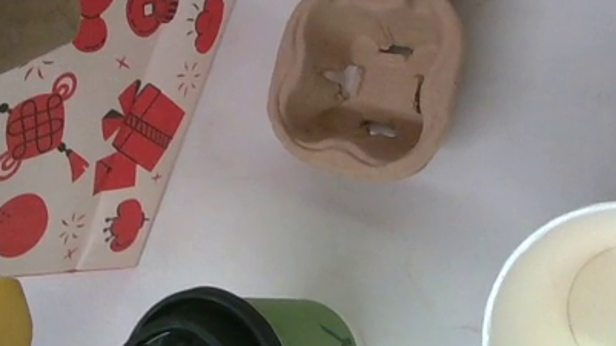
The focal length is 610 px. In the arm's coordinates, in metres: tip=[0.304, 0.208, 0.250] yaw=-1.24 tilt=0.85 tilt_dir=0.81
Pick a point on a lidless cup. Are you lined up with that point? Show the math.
Lidless cup: at (582, 326)
Going straight down, the gripper lands at: (489, 283)
Offset right in the picture ≈ 0.016 m
Offset up in the picture ≈ -0.022 m
Picture right, in the arm's axes = (cos(yaw), sin(yaw)) = (cos(-1.24), sin(-1.24)) = (0.325, -0.946)
Picture up, in the arm's axes = (-sin(yaw), cos(yaw)) = (0.946, 0.325)
Move = offset right × picture right + offset up × picture up = 0.016 × (0.325, -0.946) + (-0.022) × (0.946, 0.325) = (-0.016, -0.022) m
Goal = tip + move = (0.304, 0.208) + (-0.016, -0.022) = (0.288, 0.186) m
Distance to move = √((-0.016)² + (-0.022)²) = 0.027 m
Lined up (within 0.02 m)? 0.027 ≥ 0.02, so no
